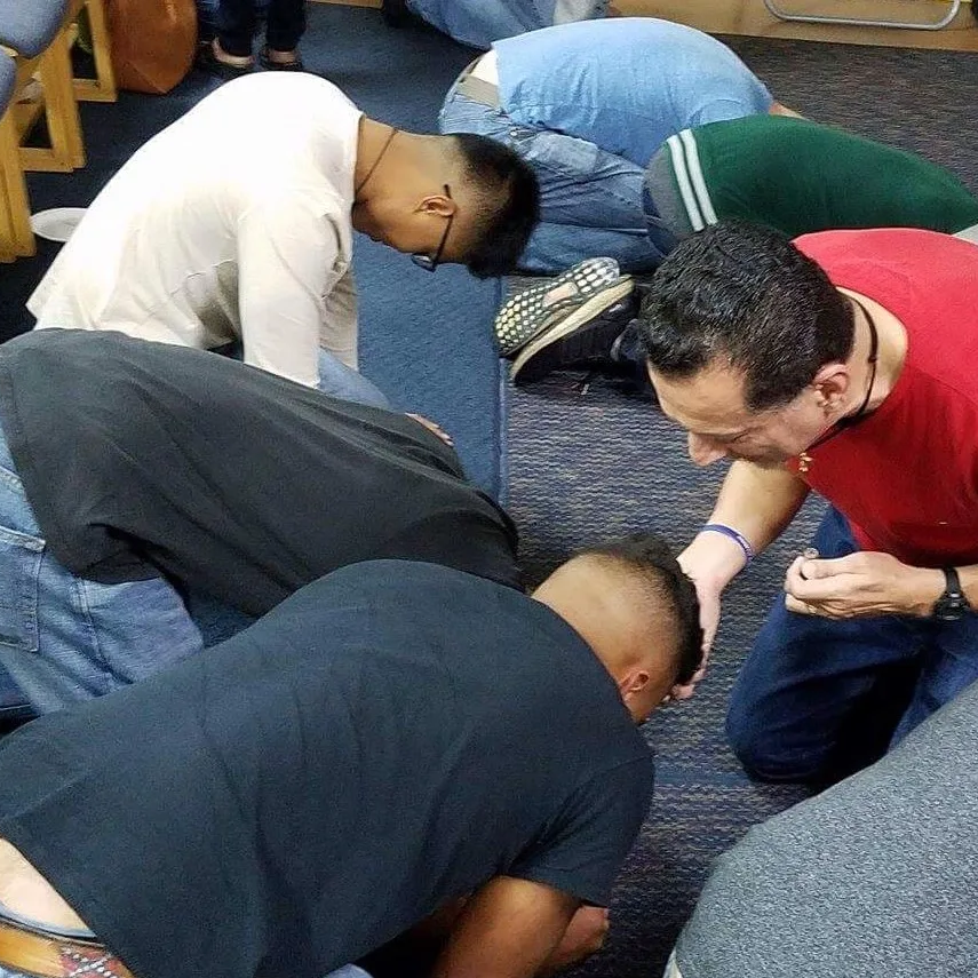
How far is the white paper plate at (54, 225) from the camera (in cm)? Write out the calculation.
Endpoints: (29, 220), (82, 220)
Actual size ≈ 11.0 cm
Apparent size = 82 - 29 = 53 px
Focal length ≈ 1560 px
Distance from the camera = focal length · actual size / apparent size = 1560 · 11.0 / 53 = 323.8 cm
